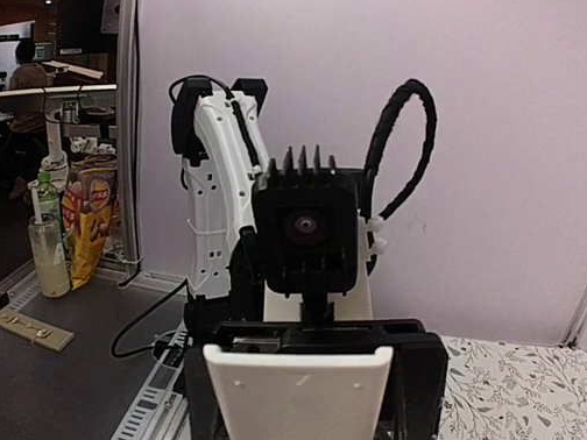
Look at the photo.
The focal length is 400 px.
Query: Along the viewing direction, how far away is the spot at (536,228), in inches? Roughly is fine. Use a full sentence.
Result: The spot at (536,228) has a depth from the camera of 27 in.
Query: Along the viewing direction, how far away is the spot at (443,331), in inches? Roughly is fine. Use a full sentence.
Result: The spot at (443,331) has a depth from the camera of 32 in.
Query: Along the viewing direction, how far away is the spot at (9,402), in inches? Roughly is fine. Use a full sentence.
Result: The spot at (9,402) has a depth from the camera of 18 in.
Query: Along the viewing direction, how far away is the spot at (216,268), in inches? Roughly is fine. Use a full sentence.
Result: The spot at (216,268) has a depth from the camera of 20 in.
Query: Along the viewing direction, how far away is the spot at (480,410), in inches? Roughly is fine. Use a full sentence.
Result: The spot at (480,410) has a depth from the camera of 22 in.
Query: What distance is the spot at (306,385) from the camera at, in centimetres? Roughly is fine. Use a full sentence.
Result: The spot at (306,385) lies at roughly 6 cm from the camera.
